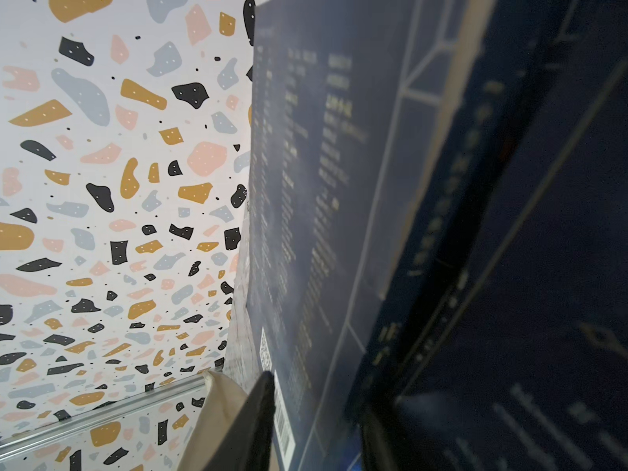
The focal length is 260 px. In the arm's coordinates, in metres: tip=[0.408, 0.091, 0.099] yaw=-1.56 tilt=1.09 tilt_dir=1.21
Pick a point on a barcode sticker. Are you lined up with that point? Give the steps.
Barcode sticker: at (283, 429)
Spot straight below the gripper: (318, 384)
Gap right in the picture ~ -0.038 m
Gap up in the picture ~ -0.047 m
Picture right, in the arm's axes = (cos(yaw), sin(yaw)) = (cos(-1.56), sin(-1.56)) = (0.011, -1.000)
Picture up, in the arm's axes = (-sin(yaw), cos(yaw)) = (1.000, 0.011)
Move = gap right * picture right + gap up * picture up = -0.038 * (0.011, -1.000) + (-0.047) * (1.000, 0.011) = (-0.047, 0.037) m
Goal = tip + move = (0.408, 0.091) + (-0.047, 0.037) = (0.361, 0.128) m
Distance to move = sqrt((-0.047)**2 + 0.037**2) = 0.060 m
Lined up (within 0.02 m)? 0.060 >= 0.02, so no
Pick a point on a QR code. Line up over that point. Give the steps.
QR code: at (265, 357)
Spot straight below the gripper: (318, 384)
Gap right in the picture ~ -0.068 m
Gap up in the picture ~ -0.026 m (measured in the arm's xy plane; from this camera angle, the point appears above the landing spot)
Picture right, in the arm's axes = (cos(yaw), sin(yaw)) = (cos(-1.56), sin(-1.56)) = (0.011, -1.000)
Picture up, in the arm's axes = (-sin(yaw), cos(yaw)) = (1.000, 0.011)
Move = gap right * picture right + gap up * picture up = -0.068 * (0.011, -1.000) + (-0.026) * (1.000, 0.011) = (-0.027, 0.068) m
Goal = tip + move = (0.408, 0.091) + (-0.027, 0.068) = (0.381, 0.159) m
Distance to move = sqrt((-0.027)**2 + 0.068**2) = 0.073 m
Lined up to begin with (within 0.02 m)? 0.073 >= 0.02, so no
